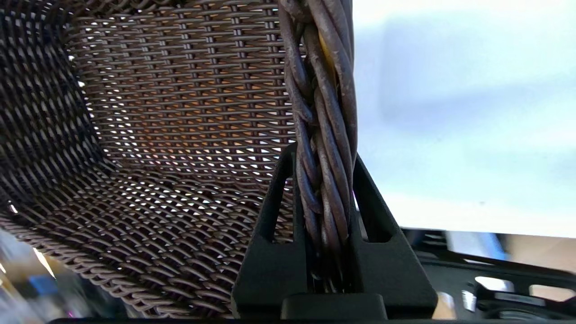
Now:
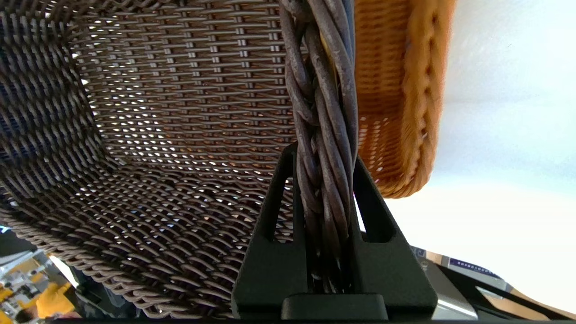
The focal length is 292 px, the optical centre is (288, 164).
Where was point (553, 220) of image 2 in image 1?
[398, 167]
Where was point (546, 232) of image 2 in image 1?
[399, 179]
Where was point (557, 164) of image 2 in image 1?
[381, 123]
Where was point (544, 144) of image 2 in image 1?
[369, 111]
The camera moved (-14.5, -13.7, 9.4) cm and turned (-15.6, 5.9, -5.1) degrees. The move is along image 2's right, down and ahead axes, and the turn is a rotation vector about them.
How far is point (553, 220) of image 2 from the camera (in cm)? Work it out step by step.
Match in image 1: (398, 167)
Lens distortion: small
Without the rotation = (398, 167) rotated by (15.6, -5.9, 5.1) degrees = (370, 96)
Disparity in x = 370 − 553 = -183 px
Pixels from centre = 370 − 288 = 82 px
Depth = (focal length × move right − pixels from centre × move ahead) ÷ disparity = (292 × (-14.5) − 82 × 9.4) ÷ (-183) = (-4234 − 770.8) ÷ (-183) = -5004.8 ÷ (-183) = 27.3 cm
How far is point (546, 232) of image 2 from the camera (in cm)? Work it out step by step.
Match in image 1: (399, 179)
Lens distortion: small
Without the rotation = (399, 179) rotated by (15.6, -5.9, 5.1) degrees = (369, 108)
Disparity in x = 369 − 546 = -177 px
Pixels from centre = 369 − 288 = 81 px
Depth = (focal length × move right − pixels from centre × move ahead) ÷ disparity = (292 × (-14.5) − 81 × 9.4) ÷ (-177) = (-4234 − 761.4) ÷ (-177) = -4995.4 ÷ (-177) = 28.2 cm
